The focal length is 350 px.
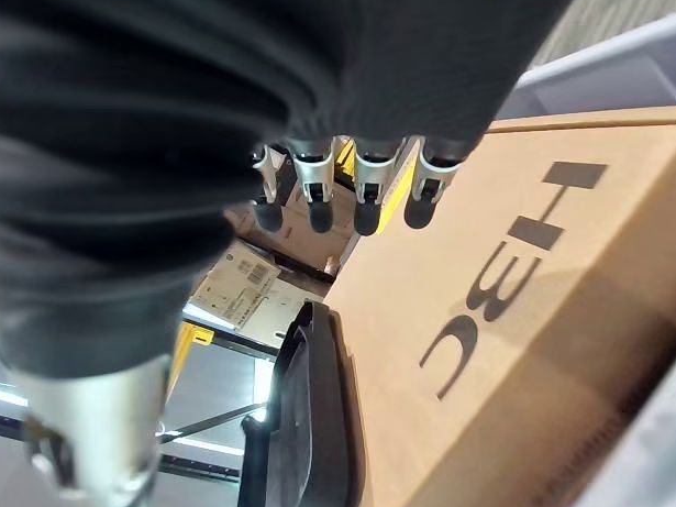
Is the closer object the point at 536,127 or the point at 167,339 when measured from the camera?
the point at 167,339

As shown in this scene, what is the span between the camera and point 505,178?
28.6cm

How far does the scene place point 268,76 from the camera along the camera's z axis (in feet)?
0.203

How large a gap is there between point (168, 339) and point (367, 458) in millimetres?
258

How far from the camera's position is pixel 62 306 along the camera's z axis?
5.9 centimetres

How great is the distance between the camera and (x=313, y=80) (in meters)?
0.068

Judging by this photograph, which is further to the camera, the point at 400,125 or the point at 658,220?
the point at 658,220

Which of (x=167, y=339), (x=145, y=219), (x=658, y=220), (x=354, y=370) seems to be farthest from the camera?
(x=354, y=370)

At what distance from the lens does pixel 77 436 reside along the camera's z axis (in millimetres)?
91

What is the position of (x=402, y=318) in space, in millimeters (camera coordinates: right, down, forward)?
(61, 62, 329)

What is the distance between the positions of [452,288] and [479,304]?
36 mm

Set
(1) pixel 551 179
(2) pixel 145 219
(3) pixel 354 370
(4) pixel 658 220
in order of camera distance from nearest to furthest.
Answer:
(2) pixel 145 219, (4) pixel 658 220, (1) pixel 551 179, (3) pixel 354 370

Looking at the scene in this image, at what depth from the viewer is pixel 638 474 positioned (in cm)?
18.6

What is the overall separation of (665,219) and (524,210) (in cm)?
7.5

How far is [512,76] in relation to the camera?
3.07 inches

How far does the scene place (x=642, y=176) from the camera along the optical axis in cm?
18.7

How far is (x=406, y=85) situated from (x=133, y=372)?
9.1cm

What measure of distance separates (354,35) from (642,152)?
20.3 centimetres

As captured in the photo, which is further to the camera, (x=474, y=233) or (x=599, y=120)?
(x=474, y=233)

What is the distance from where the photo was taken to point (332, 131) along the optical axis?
0.288 feet

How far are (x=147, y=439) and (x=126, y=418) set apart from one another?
0.025 metres

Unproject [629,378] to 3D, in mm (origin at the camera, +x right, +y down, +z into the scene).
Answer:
(174, 75, 211)

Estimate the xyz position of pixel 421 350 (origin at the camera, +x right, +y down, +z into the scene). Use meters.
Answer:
(0.068, 0.080, 0.284)
